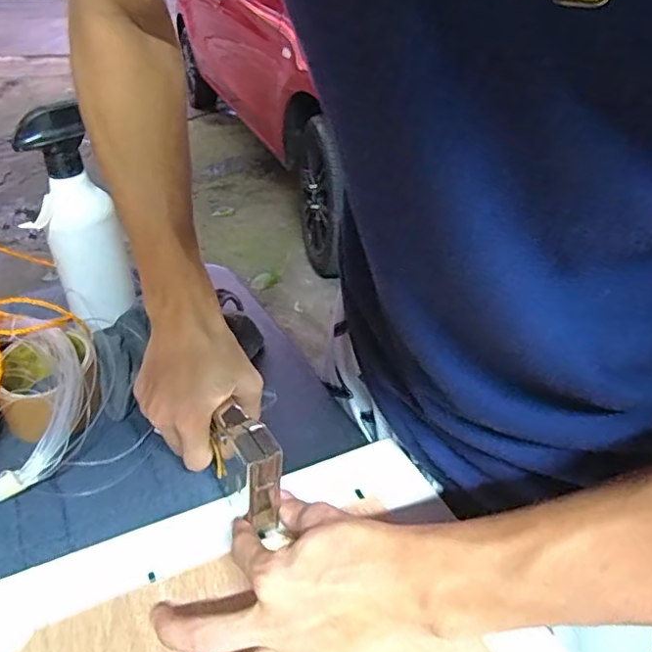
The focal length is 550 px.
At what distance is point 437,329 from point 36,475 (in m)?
0.29

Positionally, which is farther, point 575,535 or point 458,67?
point 575,535

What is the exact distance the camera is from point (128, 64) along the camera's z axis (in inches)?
12.59

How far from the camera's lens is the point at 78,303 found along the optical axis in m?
0.49

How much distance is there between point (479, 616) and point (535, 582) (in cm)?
3.4

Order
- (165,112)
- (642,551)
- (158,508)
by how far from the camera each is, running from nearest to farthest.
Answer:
1. (642,551)
2. (165,112)
3. (158,508)

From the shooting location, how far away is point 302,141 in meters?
2.07

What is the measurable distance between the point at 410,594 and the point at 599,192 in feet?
0.67

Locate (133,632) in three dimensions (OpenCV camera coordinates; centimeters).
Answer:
(-11.5, 17.6, 32.3)

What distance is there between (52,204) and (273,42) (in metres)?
1.77

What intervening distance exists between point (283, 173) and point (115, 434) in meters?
2.52

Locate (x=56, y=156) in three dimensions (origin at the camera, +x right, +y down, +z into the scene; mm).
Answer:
(-230, -145, 423)

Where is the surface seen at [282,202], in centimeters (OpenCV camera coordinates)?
(-24.0, -64.9, 276.3)

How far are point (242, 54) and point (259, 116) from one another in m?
0.23

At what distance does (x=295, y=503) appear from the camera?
1.193ft

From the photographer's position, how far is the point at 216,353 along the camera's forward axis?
0.38 meters

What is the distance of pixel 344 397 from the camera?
49.9 centimetres

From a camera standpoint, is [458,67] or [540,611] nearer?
[458,67]

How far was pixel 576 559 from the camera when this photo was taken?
0.26 metres

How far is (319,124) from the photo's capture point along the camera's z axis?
70.26 inches

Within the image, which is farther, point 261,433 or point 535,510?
point 261,433

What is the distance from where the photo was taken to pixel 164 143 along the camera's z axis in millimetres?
351

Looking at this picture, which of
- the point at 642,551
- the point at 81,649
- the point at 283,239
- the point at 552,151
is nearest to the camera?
the point at 552,151
